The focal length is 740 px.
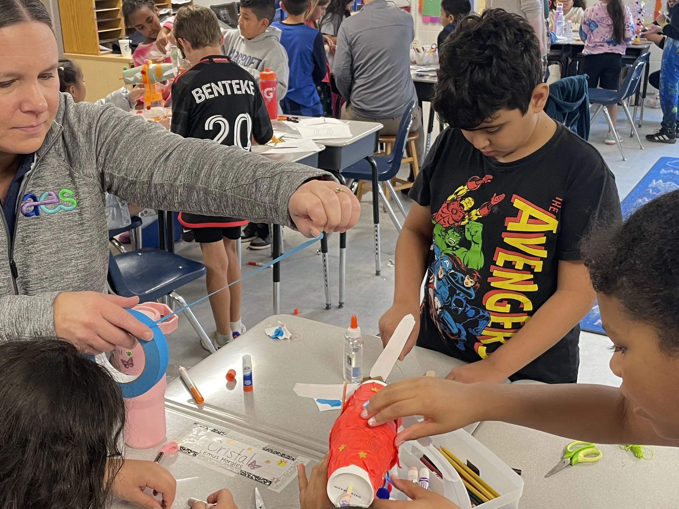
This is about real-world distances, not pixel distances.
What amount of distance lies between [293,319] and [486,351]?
0.48 meters

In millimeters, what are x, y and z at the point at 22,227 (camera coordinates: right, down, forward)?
(-516, -44, 1203)

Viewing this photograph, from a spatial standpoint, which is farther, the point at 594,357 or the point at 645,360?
the point at 594,357

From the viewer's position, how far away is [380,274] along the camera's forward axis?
4.15 meters

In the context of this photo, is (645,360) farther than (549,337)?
No

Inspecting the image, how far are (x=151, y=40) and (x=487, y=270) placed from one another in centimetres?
425

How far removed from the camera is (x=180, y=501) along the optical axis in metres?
1.22

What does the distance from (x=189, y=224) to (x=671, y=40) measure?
18.1ft

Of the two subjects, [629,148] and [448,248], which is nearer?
[448,248]

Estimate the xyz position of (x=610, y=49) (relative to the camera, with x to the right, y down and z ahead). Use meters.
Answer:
(2.43, -1.84, 6.57)

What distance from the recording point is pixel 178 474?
128cm

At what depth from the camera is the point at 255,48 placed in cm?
430

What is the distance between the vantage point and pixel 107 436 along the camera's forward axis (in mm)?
896

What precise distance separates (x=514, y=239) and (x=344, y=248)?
2091mm

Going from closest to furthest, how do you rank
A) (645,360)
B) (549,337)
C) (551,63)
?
1. (645,360)
2. (549,337)
3. (551,63)

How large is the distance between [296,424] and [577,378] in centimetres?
86

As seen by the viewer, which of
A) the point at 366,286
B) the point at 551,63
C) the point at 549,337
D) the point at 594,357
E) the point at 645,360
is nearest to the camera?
the point at 645,360

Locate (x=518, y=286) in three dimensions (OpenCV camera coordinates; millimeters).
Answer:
(394, 70, 1624)

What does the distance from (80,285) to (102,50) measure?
4.68 metres

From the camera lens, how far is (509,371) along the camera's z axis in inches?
60.2

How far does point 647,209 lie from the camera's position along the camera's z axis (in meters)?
0.87

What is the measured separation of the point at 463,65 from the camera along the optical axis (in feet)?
5.08

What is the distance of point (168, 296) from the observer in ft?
9.31
